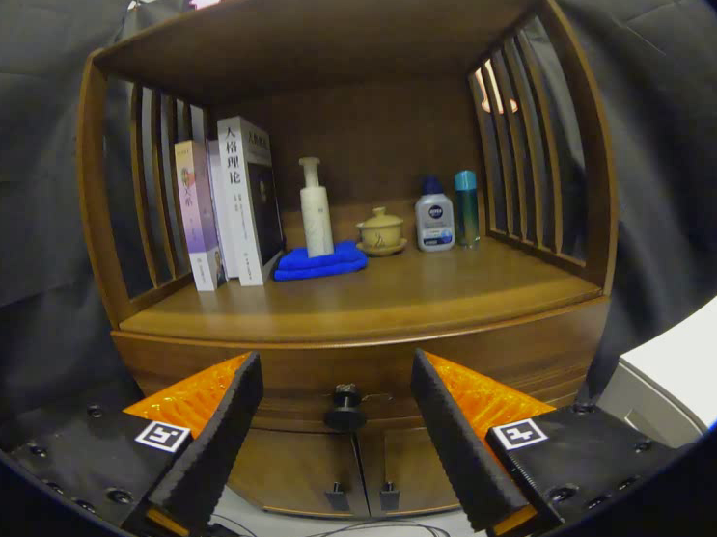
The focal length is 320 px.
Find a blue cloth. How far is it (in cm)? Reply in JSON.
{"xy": [344, 261], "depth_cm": 44.5}
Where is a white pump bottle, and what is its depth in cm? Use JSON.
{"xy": [315, 203], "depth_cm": 49.1}
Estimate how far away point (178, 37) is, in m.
0.26
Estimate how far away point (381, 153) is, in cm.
57.1
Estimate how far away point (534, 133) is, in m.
0.35
